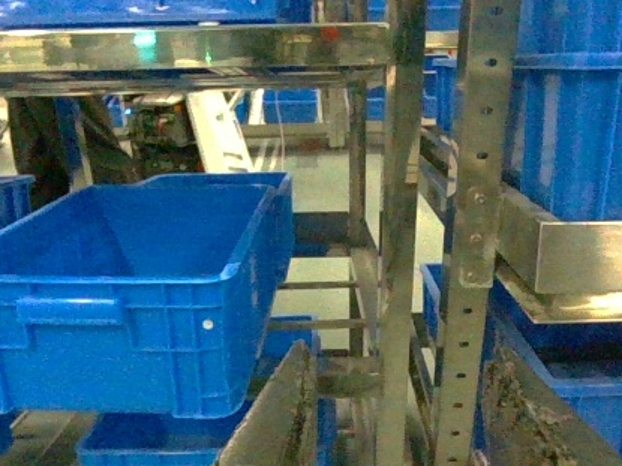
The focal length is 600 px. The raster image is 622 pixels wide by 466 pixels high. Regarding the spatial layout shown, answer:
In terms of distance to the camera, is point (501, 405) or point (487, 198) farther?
point (487, 198)

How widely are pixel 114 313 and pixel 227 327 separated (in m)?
0.110

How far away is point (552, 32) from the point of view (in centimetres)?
60.8

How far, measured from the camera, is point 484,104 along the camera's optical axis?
65.4cm

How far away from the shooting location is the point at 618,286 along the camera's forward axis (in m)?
0.582

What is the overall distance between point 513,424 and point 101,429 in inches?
44.52

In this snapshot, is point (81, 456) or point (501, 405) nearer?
point (501, 405)

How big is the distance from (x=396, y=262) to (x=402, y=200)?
0.077 m

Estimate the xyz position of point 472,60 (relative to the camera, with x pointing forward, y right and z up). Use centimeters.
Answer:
(63.8, 17.1, 18.3)

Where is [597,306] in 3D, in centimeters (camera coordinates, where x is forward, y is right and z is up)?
(59.7, 28.7, -7.4)

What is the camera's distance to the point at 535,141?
650mm

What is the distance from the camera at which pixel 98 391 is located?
25.41 inches

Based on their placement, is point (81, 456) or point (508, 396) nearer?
point (508, 396)

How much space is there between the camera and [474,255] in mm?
719

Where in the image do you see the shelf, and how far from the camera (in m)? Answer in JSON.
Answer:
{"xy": [403, 174], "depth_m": 0.649}

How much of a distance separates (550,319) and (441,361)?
216 mm

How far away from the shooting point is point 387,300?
71.3cm

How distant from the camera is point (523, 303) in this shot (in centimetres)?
63.3
